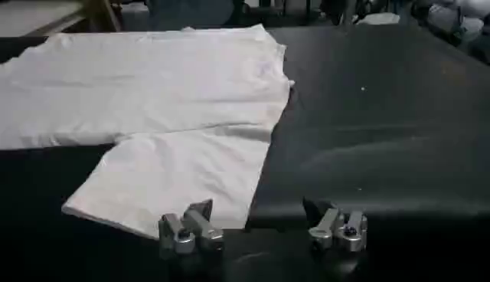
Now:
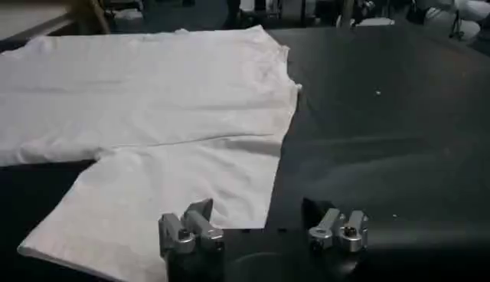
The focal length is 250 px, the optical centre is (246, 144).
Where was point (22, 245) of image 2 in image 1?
[65, 206]
